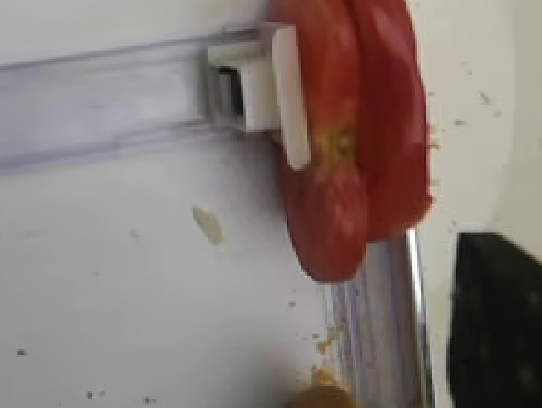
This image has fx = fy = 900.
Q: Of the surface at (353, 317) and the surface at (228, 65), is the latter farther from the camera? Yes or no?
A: No
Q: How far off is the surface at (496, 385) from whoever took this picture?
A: 4.3 inches
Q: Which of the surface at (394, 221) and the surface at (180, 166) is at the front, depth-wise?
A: The surface at (394, 221)
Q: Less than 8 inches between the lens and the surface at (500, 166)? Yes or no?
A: No
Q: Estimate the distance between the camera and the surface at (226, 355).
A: 12.3 inches
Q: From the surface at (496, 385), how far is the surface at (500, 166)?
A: 8.7 inches
